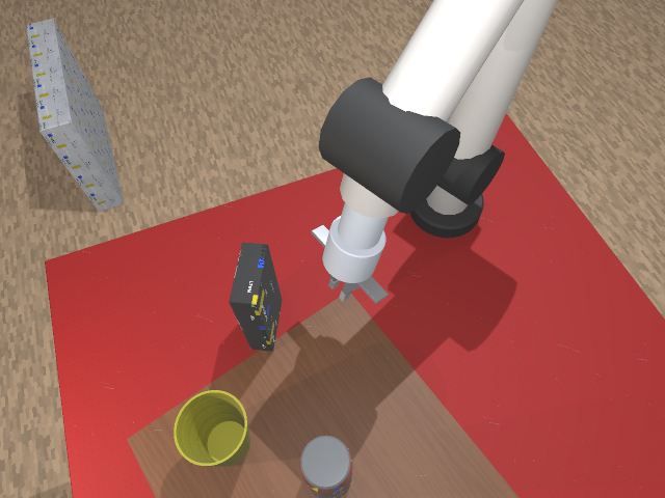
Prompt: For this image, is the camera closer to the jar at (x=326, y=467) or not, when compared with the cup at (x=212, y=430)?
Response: yes

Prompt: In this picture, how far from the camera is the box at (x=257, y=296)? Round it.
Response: approximately 65 centimetres

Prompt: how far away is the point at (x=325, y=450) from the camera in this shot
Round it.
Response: approximately 59 centimetres

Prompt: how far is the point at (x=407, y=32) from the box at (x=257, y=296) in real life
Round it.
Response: approximately 223 centimetres

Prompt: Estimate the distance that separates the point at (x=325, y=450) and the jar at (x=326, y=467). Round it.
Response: approximately 2 centimetres

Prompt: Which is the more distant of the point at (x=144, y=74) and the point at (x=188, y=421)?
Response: the point at (x=144, y=74)

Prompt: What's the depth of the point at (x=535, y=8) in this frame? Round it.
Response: approximately 59 centimetres

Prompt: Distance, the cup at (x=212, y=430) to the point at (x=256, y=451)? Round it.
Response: approximately 7 centimetres

